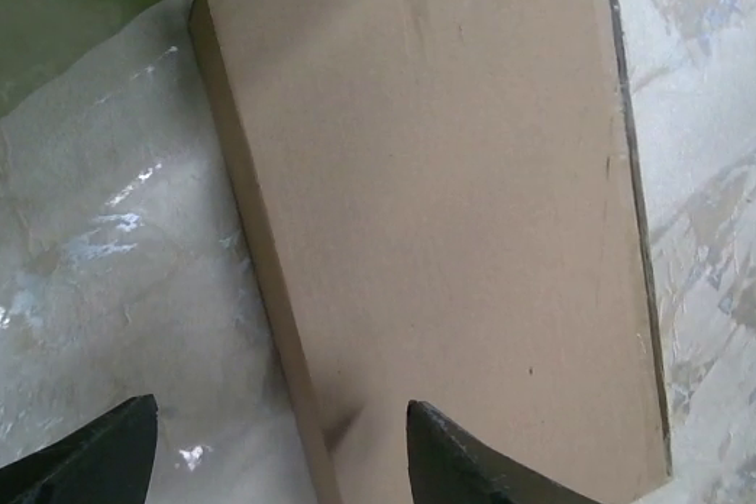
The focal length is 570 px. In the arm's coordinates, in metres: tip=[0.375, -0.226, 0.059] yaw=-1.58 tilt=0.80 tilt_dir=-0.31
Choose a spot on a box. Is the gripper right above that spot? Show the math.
Box: pixel (425, 128)
Where the gripper would land: (246, 378)
Error right in the picture ≈ 0.046 m
Error up in the picture ≈ 0.078 m
Picture right, in the arm's axes = (cos(yaw), sin(yaw)) = (cos(-1.58), sin(-1.58)) = (-0.009, -1.000)
Picture up, in the arm's axes = (-sin(yaw), cos(yaw)) = (1.000, -0.009)
Move = error right · picture right + error up · picture up = 0.046 · (-0.009, -1.000) + 0.078 · (1.000, -0.009) = (0.078, -0.047) m
Goal = tip + move = (0.375, -0.226) + (0.078, -0.047) = (0.453, -0.273) m
Length of the move = √(0.078² + (-0.047)²) = 0.091 m
Lined up (within 0.02 m)? 0.091 ≥ 0.02, so no
